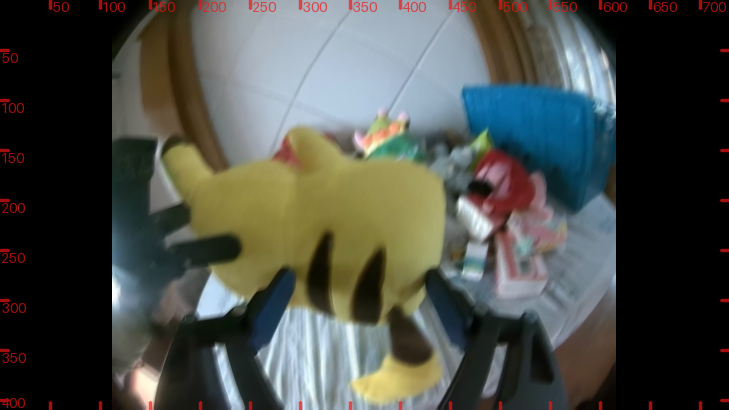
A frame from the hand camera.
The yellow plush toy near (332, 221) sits 11.3 cm from the camera.
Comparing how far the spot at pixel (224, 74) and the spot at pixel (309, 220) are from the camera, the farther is the spot at pixel (224, 74).
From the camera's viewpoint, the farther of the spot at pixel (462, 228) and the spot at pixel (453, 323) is the spot at pixel (462, 228).
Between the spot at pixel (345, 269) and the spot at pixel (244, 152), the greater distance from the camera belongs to the spot at pixel (244, 152).
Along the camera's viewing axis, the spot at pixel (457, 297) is 7.8 cm out.
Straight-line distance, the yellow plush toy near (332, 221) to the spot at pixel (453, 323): 8.5 cm.
